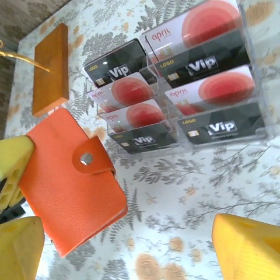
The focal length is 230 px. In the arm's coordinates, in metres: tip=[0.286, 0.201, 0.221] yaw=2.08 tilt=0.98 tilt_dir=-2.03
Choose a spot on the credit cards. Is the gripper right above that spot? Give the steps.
Credit cards: at (202, 87)
Going straight down, the gripper lands at: (250, 215)
Gap right in the picture ≈ -0.009 m
Gap up in the picture ≈ 0.129 m
Picture right, in the arm's axes = (cos(yaw), sin(yaw)) = (cos(2.08), sin(2.08)) = (-0.487, 0.873)
Picture up, in the arm's axes = (-sin(yaw), cos(yaw)) = (-0.873, -0.487)
Move = gap right × picture right + gap up × picture up = -0.009 × (-0.487, 0.873) + 0.129 × (-0.873, -0.487) = (-0.108, -0.071) m
New position = tip + move = (0.286, 0.201) + (-0.108, -0.071) = (0.178, 0.130) m
Distance to move = √((-0.108)² + (-0.071)²) = 0.129 m
Lined up (within 0.02 m)? 0.129 ≥ 0.02, so no
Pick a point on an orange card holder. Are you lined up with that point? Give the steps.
Orange card holder: at (73, 184)
Going straight down, the gripper lands at: (250, 215)
Gap right in the picture ≈ -0.083 m
Gap up in the picture ≈ 0.027 m
Picture right, in the arm's axes = (cos(yaw), sin(yaw)) = (cos(2.08), sin(2.08)) = (-0.487, 0.873)
Picture up, in the arm's axes = (-sin(yaw), cos(yaw)) = (-0.873, -0.487)
Move = gap right × picture right + gap up × picture up = -0.083 × (-0.487, 0.873) + 0.027 × (-0.873, -0.487) = (0.017, -0.086) m
New position = tip + move = (0.286, 0.201) + (0.017, -0.086) = (0.303, 0.115) m
Distance to move = √(0.017² + (-0.086)²) = 0.088 m
Lined up (within 0.02 m)? 0.088 ≥ 0.02, so no
